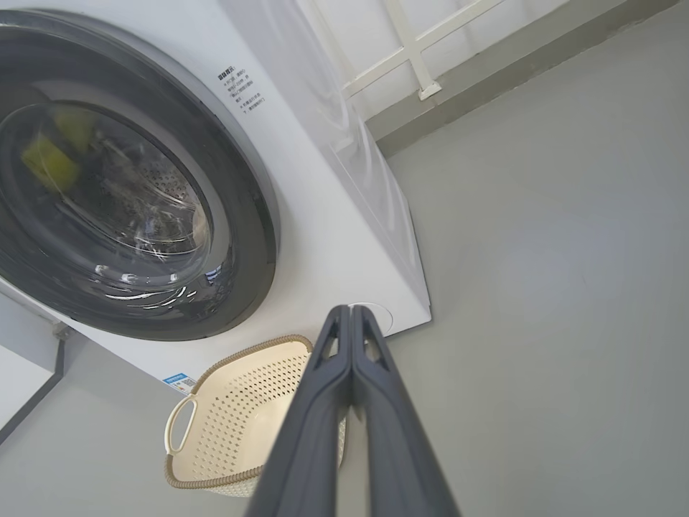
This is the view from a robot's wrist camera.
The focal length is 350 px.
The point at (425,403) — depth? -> The point at (425,403) sits about 19.8 in away.
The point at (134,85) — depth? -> The point at (134,85) sits about 12.5 in away.
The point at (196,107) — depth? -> The point at (196,107) sits about 13.0 in away.
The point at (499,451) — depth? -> The point at (499,451) sits about 16.1 in away.
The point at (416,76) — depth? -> The point at (416,76) sits about 39.5 in away.
